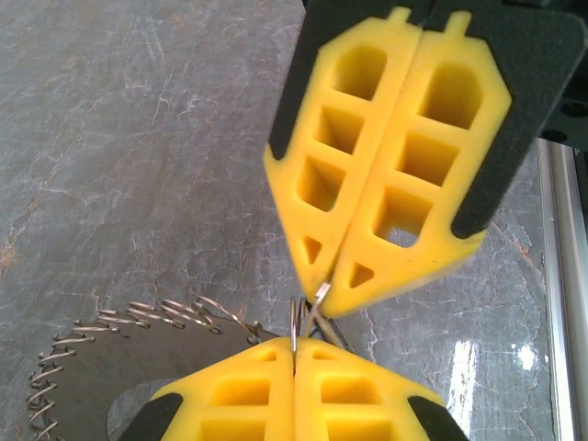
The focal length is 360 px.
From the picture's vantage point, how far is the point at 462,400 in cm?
20.7

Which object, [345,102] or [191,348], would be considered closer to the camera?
[345,102]

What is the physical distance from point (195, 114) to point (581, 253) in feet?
1.14

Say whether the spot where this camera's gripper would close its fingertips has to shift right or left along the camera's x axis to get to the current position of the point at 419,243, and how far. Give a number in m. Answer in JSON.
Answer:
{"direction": "right", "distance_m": 0.025}

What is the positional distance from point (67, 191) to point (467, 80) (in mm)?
301

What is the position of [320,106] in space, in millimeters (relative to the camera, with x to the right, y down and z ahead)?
(7, -25, 78)

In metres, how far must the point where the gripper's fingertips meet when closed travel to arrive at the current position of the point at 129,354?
0.06

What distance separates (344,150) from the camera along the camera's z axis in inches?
3.44

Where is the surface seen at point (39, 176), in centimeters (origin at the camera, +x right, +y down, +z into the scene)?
(-20.3, -3.6, 29.2)

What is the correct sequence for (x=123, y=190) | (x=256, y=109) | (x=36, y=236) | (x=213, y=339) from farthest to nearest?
(x=256, y=109), (x=123, y=190), (x=36, y=236), (x=213, y=339)

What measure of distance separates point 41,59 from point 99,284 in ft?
1.01

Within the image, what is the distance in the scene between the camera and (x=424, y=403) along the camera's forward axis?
6.1 cm

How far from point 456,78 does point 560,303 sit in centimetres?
25.1

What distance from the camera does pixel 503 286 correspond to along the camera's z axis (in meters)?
0.25

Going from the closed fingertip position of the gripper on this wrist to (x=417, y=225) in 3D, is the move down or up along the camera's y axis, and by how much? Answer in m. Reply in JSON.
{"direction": "up", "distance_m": 0.034}

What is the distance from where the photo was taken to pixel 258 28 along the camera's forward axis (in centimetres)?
46.2

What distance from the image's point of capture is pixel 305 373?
0.07m

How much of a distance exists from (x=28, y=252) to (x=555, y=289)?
37.2 centimetres

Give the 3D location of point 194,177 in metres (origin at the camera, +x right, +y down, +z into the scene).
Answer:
(-0.079, -0.036, 0.300)

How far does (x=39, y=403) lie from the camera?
5.04 inches

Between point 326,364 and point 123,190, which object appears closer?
point 326,364

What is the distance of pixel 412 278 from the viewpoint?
0.240 ft

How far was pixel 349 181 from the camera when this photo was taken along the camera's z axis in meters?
0.08

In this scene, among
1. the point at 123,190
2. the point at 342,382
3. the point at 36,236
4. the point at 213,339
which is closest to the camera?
the point at 342,382

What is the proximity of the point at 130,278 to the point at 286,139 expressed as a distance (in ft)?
0.66

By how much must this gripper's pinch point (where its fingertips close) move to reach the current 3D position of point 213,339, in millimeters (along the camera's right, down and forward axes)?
(-24, 1, 15)

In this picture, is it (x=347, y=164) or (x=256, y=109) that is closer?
(x=347, y=164)
